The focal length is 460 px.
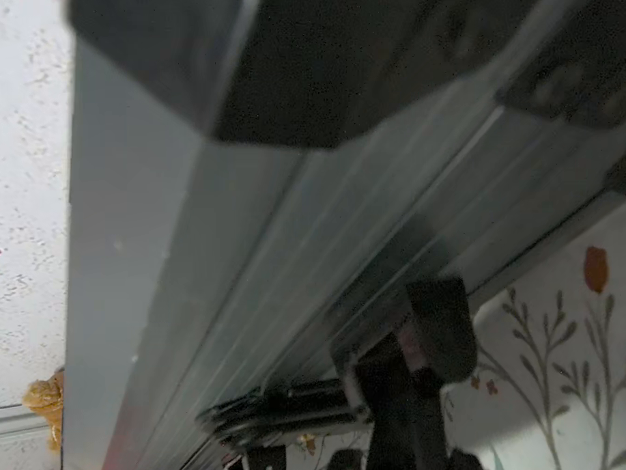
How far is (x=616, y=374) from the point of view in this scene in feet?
0.305

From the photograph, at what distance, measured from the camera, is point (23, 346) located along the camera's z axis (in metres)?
0.706

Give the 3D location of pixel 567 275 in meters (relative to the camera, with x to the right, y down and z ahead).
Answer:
(0.063, 0.009, 0.104)

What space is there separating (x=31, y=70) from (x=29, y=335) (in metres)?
0.386

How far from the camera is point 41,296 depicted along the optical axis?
0.639 m

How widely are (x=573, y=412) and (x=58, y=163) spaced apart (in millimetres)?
508

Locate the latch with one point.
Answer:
(439, 330)

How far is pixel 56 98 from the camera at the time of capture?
44.7cm

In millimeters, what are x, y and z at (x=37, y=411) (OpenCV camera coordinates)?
(-332, 204, 661)

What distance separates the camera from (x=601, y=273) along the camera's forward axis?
3.79 inches

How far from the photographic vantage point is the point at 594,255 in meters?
0.098

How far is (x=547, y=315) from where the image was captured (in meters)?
0.110

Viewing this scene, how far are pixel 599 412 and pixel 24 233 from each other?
0.588 meters

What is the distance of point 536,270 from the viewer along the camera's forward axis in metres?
0.112
